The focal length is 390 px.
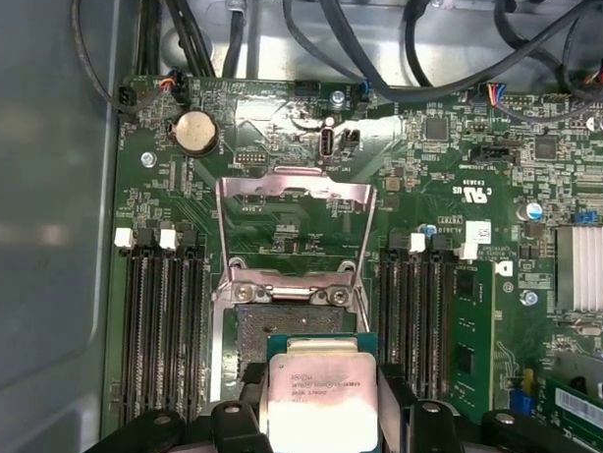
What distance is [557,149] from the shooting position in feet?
0.664

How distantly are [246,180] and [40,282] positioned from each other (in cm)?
9.5

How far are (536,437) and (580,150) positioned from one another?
0.167 m

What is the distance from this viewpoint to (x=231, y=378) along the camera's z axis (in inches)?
7.39

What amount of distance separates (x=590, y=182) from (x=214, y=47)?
0.704 ft

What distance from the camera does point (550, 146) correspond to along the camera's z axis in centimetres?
20.2

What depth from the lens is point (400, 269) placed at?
19.2 centimetres

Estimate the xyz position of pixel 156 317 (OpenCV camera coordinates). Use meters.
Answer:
(-0.071, 0.045, 0.189)

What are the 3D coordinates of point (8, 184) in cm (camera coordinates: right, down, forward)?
(-9.4, -1.4, 12.4)

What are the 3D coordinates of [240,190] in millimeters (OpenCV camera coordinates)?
(-30, -18, 194)

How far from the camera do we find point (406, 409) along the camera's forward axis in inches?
4.47

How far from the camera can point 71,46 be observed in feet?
0.515

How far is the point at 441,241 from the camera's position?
0.593ft

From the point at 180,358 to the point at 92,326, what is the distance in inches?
1.71

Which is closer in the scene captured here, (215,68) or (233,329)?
(233,329)

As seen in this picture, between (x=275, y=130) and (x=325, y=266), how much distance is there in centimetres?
7.4

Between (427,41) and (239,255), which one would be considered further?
(427,41)

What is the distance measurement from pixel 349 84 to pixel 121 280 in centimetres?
15.2

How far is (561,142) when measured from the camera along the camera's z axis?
0.666ft

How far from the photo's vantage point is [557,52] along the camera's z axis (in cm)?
20.5

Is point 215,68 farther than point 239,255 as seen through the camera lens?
Yes
